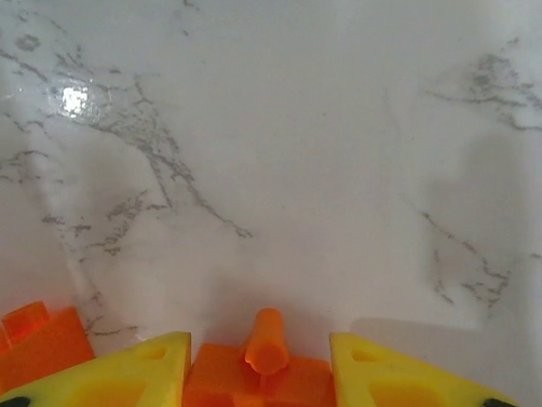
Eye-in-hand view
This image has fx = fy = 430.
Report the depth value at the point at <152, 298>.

4.2 inches

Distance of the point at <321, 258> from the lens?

4.1 inches

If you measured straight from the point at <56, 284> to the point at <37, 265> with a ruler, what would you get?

0.3 inches

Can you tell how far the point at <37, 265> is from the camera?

4.2 inches

